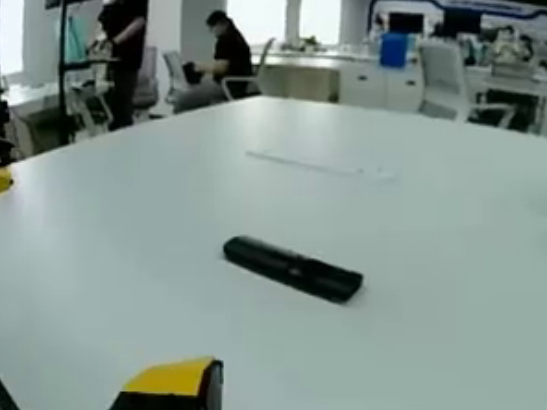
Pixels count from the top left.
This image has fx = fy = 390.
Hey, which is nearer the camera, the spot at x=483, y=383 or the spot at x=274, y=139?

spot at x=483, y=383

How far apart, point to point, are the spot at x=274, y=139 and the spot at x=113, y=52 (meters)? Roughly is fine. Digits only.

1.92

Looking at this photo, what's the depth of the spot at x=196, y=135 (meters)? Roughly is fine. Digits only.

0.89

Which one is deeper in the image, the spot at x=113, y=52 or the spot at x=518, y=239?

spot at x=113, y=52

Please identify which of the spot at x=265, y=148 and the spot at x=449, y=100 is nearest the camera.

spot at x=265, y=148

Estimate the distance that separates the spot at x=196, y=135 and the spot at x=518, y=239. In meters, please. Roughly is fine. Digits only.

0.71

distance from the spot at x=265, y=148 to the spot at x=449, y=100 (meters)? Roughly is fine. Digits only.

1.60

